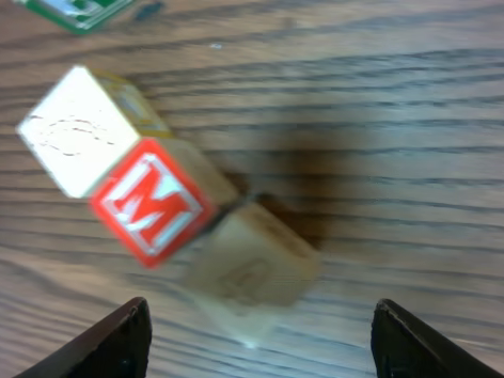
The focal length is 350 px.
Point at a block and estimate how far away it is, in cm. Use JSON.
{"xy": [93, 116], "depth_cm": 10.3}
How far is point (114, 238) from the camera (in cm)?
13.9
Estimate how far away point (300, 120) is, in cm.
12.1
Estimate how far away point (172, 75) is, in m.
0.128
